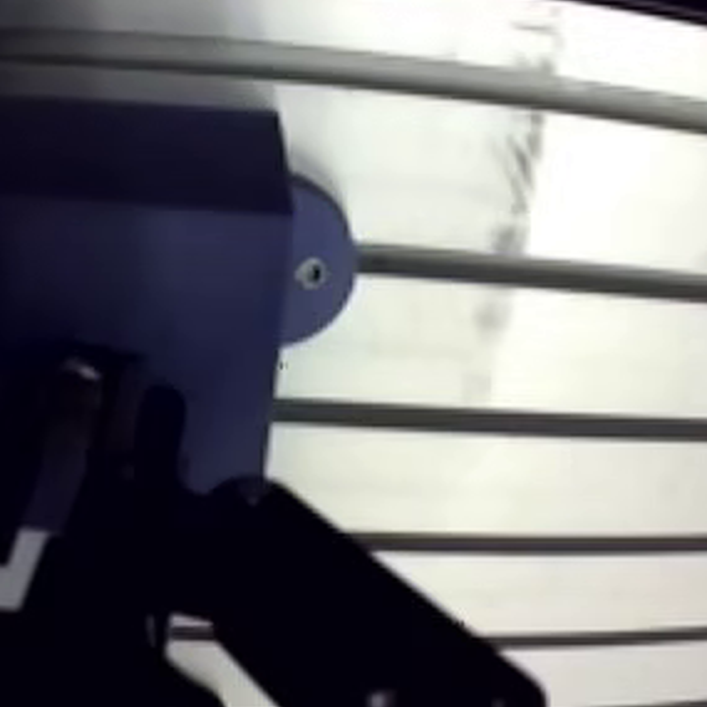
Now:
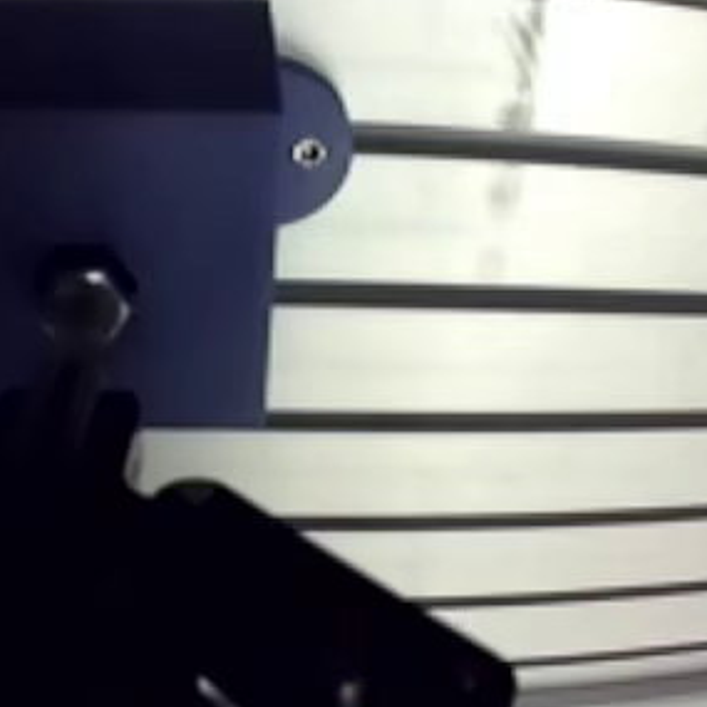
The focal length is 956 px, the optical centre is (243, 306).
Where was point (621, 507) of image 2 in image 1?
[602, 630]
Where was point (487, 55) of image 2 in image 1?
[484, 177]
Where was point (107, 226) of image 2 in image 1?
[104, 326]
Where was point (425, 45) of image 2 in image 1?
[425, 166]
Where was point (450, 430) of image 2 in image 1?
[433, 551]
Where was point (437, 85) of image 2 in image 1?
[436, 206]
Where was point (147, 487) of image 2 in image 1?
hidden
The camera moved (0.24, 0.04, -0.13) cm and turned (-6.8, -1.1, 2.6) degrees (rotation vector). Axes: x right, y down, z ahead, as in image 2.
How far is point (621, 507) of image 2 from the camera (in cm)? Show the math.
Same point in image 1: (602, 630)
Lens distortion: too large to triangulate
Estimated depth ≈ 33.3 cm
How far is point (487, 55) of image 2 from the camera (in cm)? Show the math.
Same point in image 1: (484, 177)
Lens distortion: too large to triangulate
Estimated depth ≈ 23.2 cm
